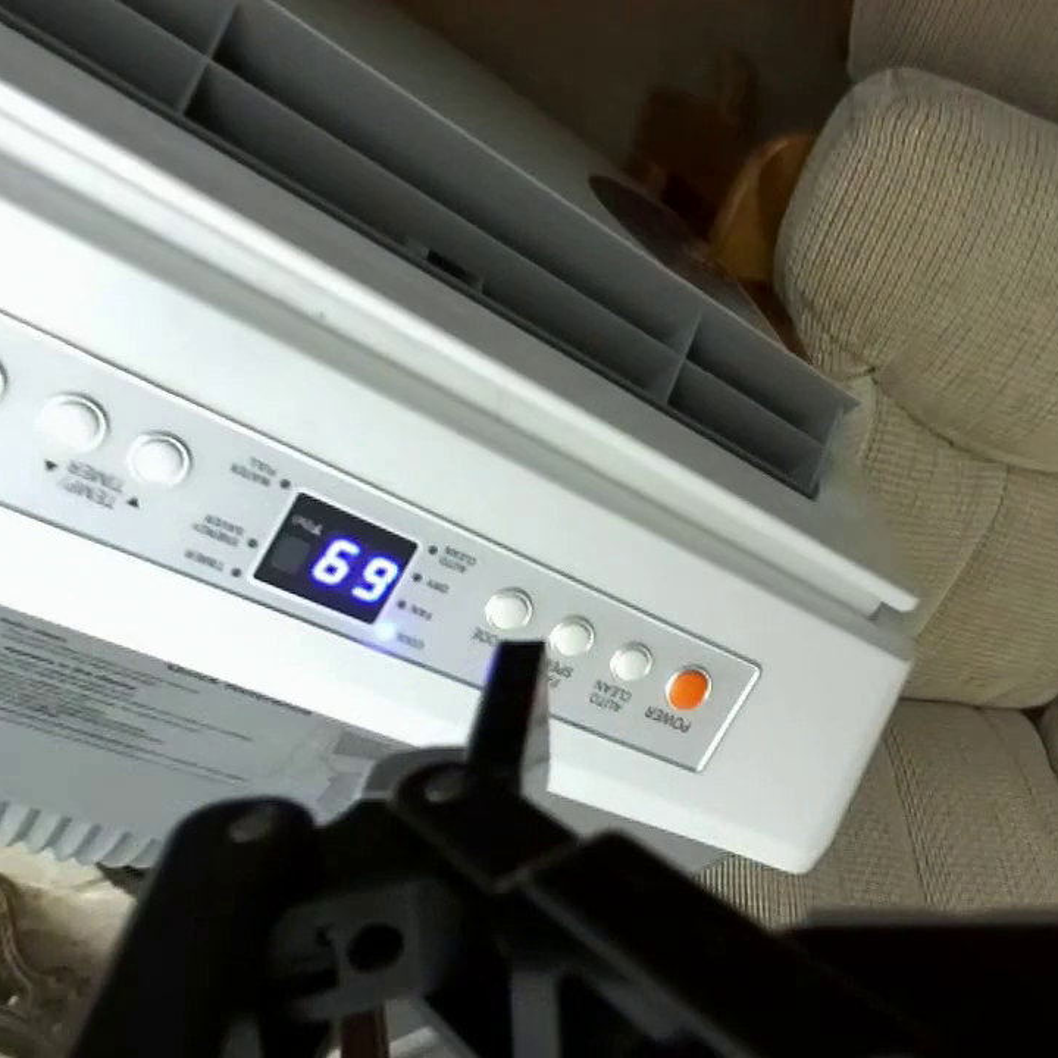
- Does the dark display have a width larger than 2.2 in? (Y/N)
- N
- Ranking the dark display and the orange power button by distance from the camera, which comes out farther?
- Probably the orange power button.
